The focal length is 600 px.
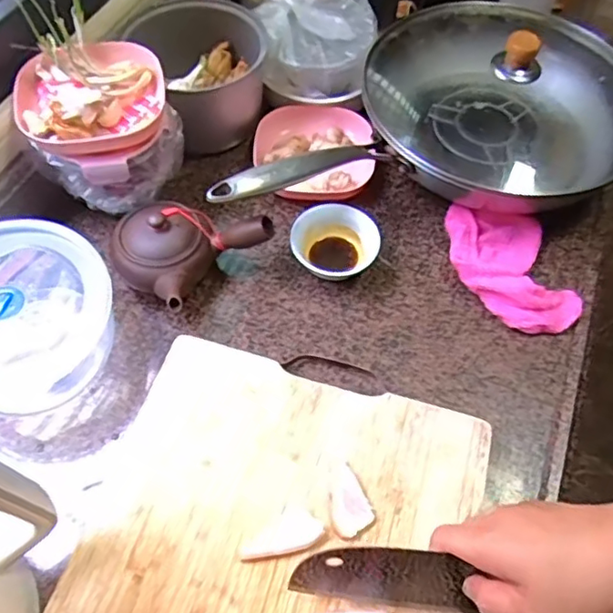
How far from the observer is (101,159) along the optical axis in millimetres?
588

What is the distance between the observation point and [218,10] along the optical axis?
725 mm

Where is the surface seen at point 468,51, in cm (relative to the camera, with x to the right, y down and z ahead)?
(23.2, -36.5, 84.9)

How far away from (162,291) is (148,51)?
256mm

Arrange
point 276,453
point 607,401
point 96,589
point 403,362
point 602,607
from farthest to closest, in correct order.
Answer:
1. point 607,401
2. point 403,362
3. point 276,453
4. point 96,589
5. point 602,607

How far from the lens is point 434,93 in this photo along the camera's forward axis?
0.801 metres

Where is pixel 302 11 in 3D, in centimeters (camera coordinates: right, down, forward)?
(-0.4, -35.9, 72.6)

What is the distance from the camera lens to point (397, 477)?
526mm

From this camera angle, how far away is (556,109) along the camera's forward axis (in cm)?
77.4

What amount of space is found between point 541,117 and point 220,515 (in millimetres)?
616

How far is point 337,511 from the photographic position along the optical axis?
507 mm

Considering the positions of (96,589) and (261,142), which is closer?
(96,589)

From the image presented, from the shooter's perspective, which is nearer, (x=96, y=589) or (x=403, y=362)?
(x=96, y=589)

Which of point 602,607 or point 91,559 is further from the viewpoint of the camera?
point 91,559

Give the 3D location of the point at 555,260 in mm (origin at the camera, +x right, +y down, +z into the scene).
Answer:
(284, -52, 684)

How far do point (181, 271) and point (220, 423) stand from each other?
15.2 cm

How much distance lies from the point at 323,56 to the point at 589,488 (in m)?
1.140

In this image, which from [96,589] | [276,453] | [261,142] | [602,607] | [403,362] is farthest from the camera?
[261,142]

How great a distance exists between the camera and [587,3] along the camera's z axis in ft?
3.227

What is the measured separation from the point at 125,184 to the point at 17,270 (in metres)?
0.143

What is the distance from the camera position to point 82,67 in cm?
62.8

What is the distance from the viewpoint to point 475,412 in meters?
0.589

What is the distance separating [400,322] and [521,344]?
127mm
